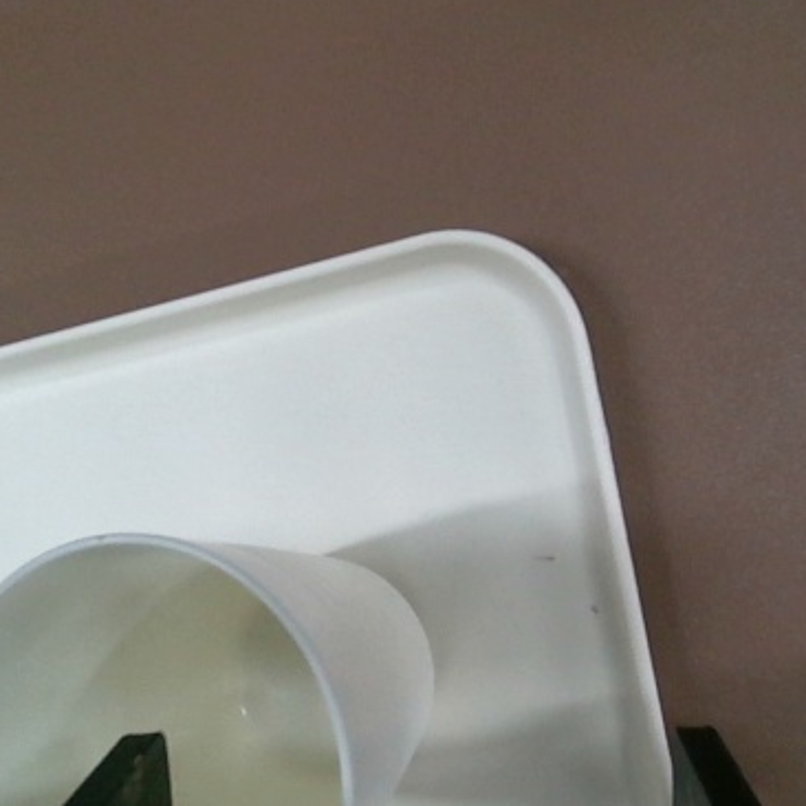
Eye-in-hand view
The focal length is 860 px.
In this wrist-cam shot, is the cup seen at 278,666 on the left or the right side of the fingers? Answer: left
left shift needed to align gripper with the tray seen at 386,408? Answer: yes
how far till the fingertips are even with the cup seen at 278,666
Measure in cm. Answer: 4.6 centimetres
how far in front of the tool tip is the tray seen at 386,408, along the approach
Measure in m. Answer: 0.055 metres
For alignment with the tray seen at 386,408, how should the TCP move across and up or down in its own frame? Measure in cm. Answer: left 1.1 centimetres, up 6.0 centimetres
